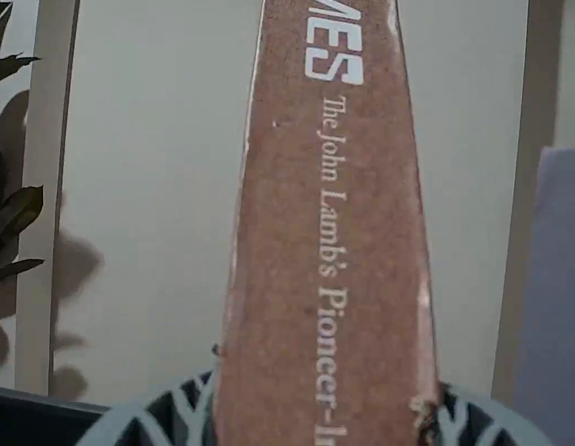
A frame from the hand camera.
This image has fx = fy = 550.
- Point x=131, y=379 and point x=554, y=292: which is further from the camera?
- point x=131, y=379
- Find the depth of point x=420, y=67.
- about 4.3 feet
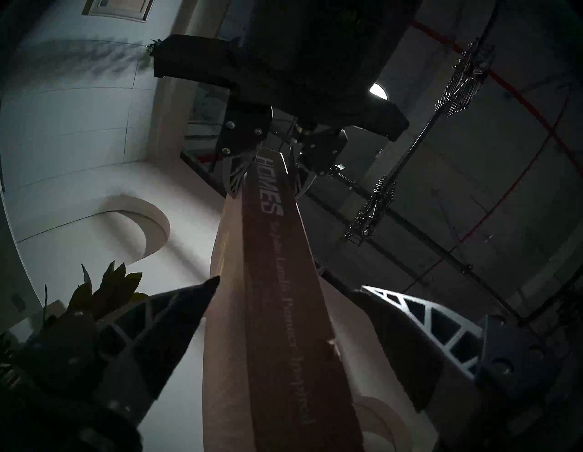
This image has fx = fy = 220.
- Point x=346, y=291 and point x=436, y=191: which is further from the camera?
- point x=436, y=191
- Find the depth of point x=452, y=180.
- about 11.0 feet
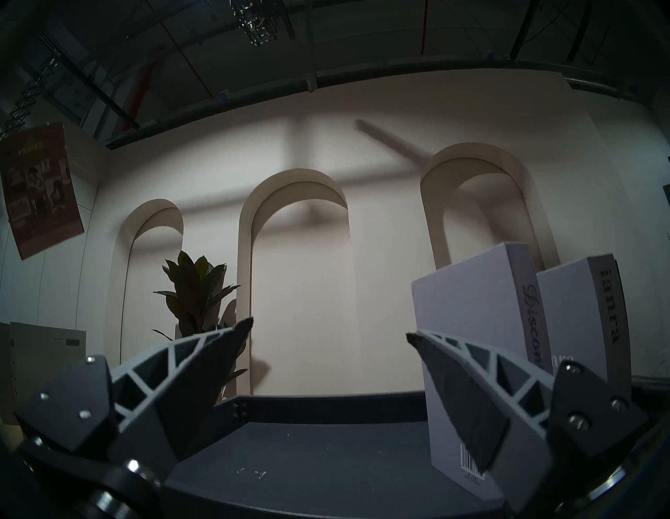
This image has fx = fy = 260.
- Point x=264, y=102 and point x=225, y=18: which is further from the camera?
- point x=225, y=18
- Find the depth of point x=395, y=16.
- about 9.3 feet
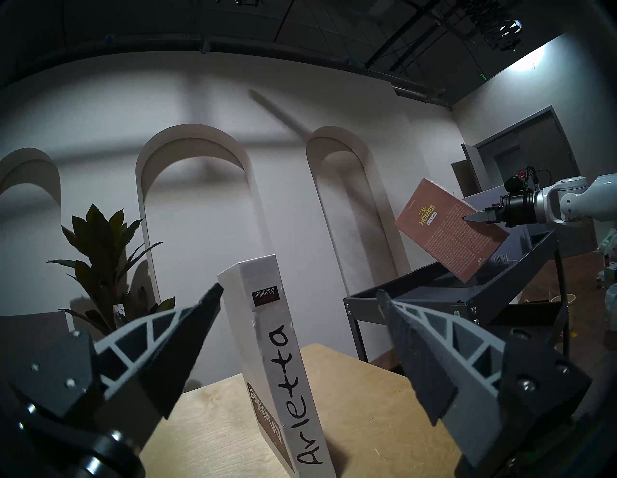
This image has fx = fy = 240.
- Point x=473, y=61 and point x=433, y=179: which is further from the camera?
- point x=473, y=61
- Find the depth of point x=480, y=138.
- about 11.4 feet
